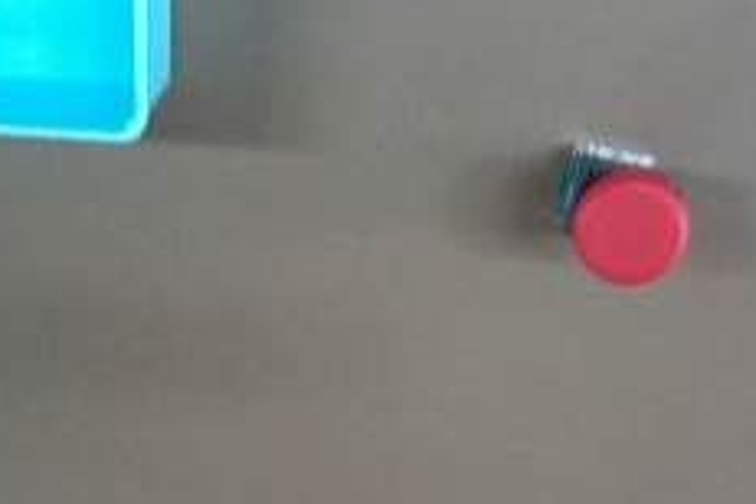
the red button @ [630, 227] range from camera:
0.419 m
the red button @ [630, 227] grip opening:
0.039 m
